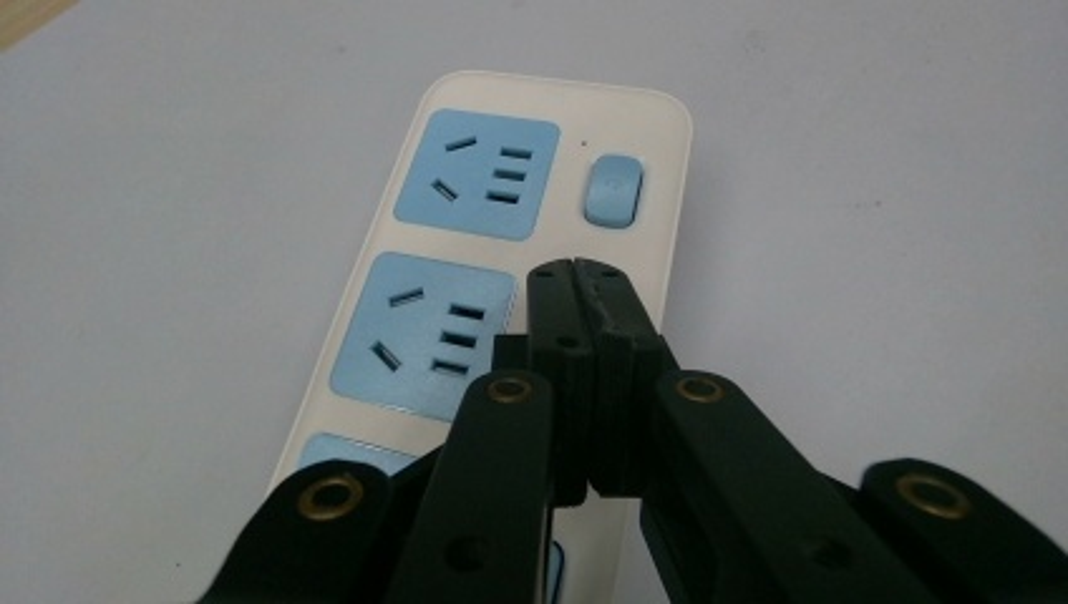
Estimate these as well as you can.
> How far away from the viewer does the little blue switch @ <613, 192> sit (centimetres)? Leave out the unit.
12.6
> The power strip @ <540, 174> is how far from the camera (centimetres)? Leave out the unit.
13.1
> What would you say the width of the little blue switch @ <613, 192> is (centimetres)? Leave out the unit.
1.1
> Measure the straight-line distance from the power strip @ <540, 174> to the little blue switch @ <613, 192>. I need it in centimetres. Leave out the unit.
1.8
